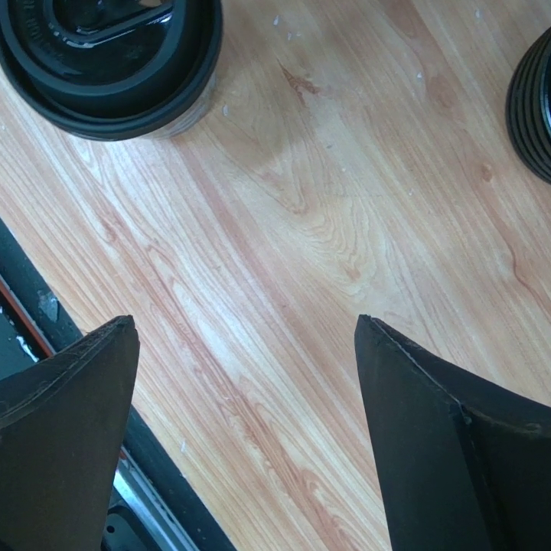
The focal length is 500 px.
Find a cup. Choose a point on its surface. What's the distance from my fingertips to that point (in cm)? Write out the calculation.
Where the fingertips would meet: at (244, 330), depth: about 14.9 cm
Cup: at (105, 57), depth: about 17.6 cm
Forward = object depth - fingertip depth = 17.6 - 14.9 = 2.7 cm
Right of the fingertips: about -5.0 cm
Down from the fingertips: about -9.4 cm
Distance = sqrt(forward^2 + right^2 + down^2) = sqrt(2.7^2 + (-5.0)^2 + (-9.4)^2) = 11.0 cm
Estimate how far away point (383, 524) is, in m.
0.323
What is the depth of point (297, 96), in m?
0.276
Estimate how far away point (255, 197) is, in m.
0.291
